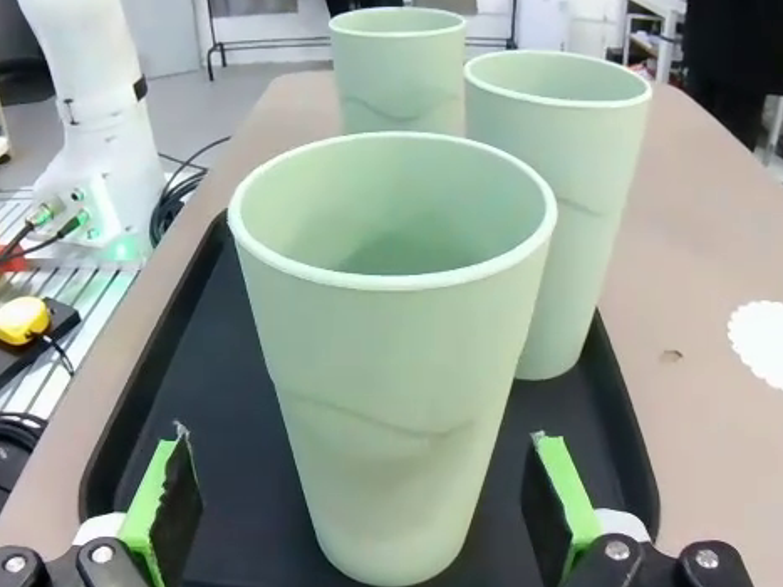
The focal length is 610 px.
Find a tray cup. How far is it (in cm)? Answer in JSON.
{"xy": [393, 249], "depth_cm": 21.1}
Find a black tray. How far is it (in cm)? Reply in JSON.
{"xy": [198, 378], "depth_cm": 33.4}
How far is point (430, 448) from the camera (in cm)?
16.2
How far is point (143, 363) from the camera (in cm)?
32.2
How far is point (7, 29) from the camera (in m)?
4.400
